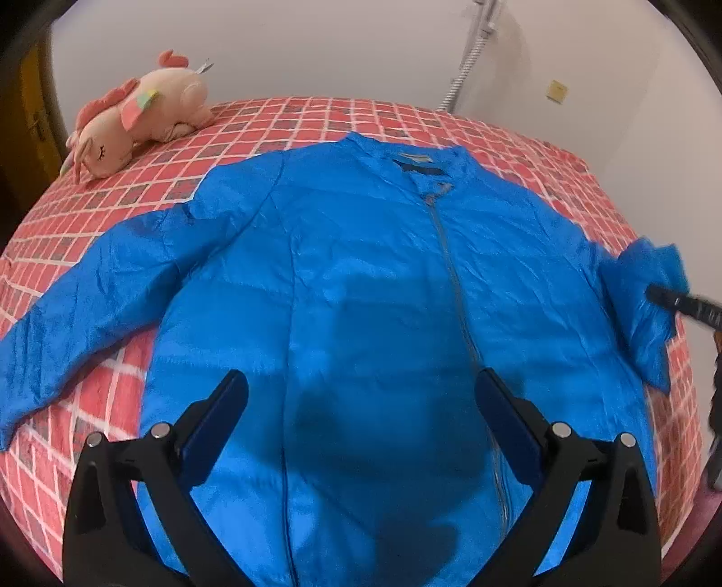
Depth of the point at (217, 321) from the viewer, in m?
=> about 0.17 m
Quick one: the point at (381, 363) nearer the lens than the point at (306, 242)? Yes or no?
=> yes
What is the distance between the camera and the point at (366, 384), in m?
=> about 0.16 m
